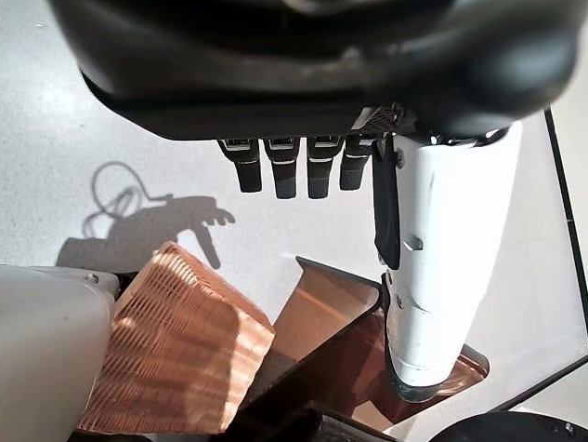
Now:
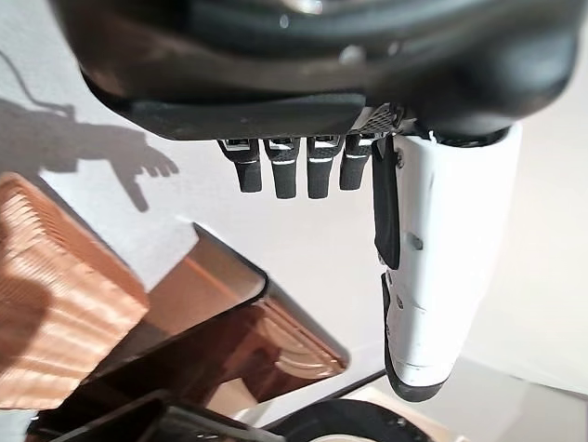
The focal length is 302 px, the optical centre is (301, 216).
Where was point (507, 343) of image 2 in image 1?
out of view
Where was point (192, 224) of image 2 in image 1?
[296, 258]
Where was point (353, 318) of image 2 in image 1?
[472, 331]
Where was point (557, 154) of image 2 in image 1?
out of view
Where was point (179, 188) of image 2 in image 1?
[280, 230]
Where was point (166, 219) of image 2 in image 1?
[275, 258]
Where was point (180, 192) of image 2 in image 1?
[281, 233]
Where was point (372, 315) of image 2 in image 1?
[494, 326]
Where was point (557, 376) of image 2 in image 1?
out of view
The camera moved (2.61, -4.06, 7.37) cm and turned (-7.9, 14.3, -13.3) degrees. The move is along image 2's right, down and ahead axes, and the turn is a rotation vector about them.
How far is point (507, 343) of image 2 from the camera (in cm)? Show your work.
In image 1: out of view, so can't triangulate
Depth by eye: about 132.6 cm
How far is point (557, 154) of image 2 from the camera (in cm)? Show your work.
In image 1: out of view, so can't triangulate
Depth by eye: about 98.5 cm
